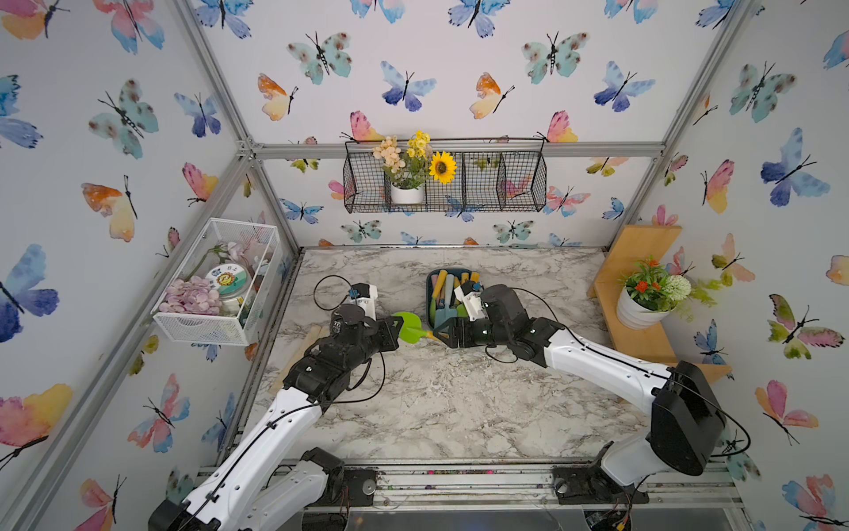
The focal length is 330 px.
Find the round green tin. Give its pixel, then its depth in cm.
(230, 280), 66.7 cm
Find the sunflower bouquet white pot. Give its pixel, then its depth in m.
(408, 164), 0.880 m
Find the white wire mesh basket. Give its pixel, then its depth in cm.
(222, 289), 65.2 cm
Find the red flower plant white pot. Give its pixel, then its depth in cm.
(646, 297), 83.2 cm
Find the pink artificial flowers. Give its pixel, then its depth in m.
(195, 295), 0.608 m
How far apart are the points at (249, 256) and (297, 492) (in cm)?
51.9
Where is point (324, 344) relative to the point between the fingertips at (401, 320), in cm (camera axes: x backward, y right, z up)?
20.0, -10.8, -1.8
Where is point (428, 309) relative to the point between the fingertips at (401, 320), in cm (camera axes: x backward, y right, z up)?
-23.0, 5.6, 0.3
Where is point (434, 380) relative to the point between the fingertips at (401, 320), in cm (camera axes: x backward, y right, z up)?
-15.3, 7.6, -18.5
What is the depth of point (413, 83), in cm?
84.5
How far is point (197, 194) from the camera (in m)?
0.80
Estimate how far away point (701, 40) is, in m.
0.77
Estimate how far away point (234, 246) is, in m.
0.77
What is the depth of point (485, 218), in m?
1.19
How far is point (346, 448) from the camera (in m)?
0.81
